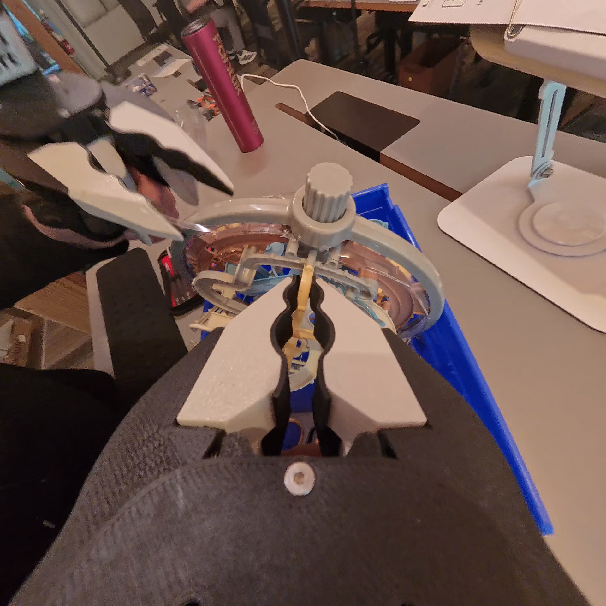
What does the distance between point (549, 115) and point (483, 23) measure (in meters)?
0.107

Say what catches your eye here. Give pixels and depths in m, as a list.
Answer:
- black mat (137, 314): 0.409 m
- magenta cylinder (223, 88): 0.475 m
- red tool case (177, 288): 0.430 m
- blue bin (459, 377): 0.187 m
- ribbed knob (328, 193): 0.104 m

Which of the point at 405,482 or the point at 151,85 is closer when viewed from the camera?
the point at 405,482

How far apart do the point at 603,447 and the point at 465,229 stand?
0.798 feet

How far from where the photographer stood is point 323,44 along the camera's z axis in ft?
7.701

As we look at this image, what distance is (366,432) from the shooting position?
0.199 feet

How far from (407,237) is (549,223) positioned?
0.636ft

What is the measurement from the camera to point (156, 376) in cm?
34.1

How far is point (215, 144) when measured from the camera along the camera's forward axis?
2.119 ft

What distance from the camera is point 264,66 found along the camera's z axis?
10.932 ft

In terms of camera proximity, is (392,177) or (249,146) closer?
(392,177)

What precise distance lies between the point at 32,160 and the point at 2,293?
233mm

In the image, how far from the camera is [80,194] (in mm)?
141

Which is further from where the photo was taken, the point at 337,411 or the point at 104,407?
the point at 104,407

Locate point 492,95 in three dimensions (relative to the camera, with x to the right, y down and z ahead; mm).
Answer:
(1336, -1465, 1792)

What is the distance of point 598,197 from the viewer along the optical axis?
0.289 m

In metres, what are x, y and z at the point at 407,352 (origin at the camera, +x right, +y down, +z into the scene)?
(0.034, 0.016, 0.084)

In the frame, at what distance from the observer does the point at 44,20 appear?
3.229 m
